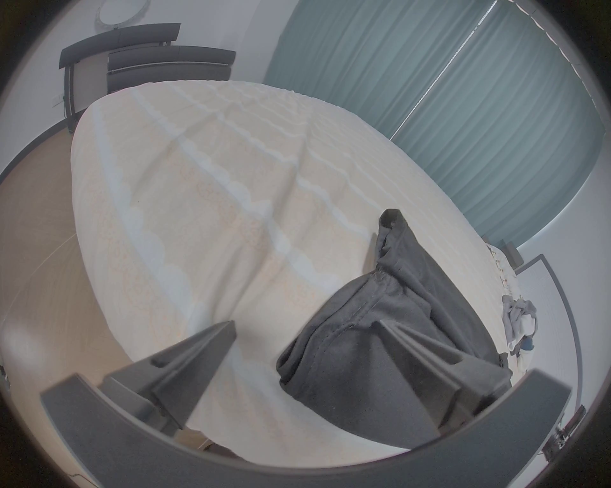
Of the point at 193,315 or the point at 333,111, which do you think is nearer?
the point at 193,315

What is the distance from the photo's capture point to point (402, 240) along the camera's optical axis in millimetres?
147

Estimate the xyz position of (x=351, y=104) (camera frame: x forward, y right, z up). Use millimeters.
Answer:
(1267, 454, 1358)

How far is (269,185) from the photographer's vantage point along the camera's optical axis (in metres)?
0.145

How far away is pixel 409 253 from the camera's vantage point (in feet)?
0.479

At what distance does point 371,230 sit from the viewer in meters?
0.182

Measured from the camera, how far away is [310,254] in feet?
0.415

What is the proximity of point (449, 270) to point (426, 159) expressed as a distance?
1.503 m

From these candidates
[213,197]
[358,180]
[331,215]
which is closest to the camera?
[213,197]

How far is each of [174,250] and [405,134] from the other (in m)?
1.767

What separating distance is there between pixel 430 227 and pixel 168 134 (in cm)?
45.4

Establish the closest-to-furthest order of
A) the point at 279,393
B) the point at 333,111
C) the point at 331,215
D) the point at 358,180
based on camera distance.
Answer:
the point at 279,393 < the point at 331,215 < the point at 358,180 < the point at 333,111

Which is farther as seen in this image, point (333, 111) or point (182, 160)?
point (333, 111)

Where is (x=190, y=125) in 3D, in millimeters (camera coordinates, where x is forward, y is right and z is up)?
(147, -138, 144)

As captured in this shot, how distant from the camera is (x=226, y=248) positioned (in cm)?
9.9

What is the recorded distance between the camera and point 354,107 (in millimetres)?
1277

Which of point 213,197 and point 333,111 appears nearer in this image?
point 213,197

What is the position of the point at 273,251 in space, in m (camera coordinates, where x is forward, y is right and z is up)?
(0.113, -0.022, -0.005)

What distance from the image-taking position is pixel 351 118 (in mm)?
717

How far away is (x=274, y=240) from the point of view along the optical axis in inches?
4.66

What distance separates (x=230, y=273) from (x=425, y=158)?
1.759m

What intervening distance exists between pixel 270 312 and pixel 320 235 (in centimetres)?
7.7
